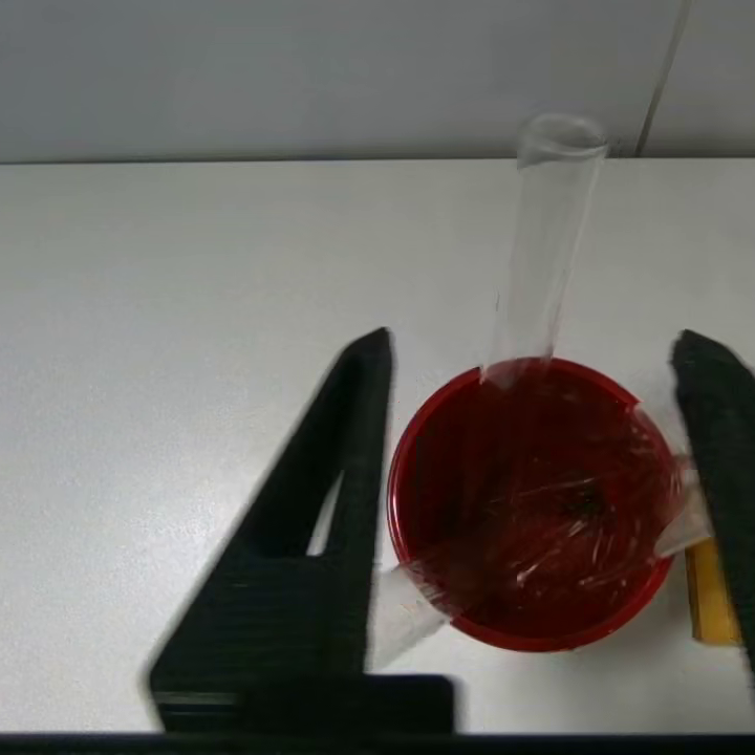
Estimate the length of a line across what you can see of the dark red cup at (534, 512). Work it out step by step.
Real span ~ 7.7 cm
Edges: (518, 382), (551, 651)
Span in pixels = sqrt((551 - 518)**2 + (651 - 382)**2) = 271 px
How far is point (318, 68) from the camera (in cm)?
28.5
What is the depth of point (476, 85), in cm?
29.5
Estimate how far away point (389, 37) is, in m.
0.269
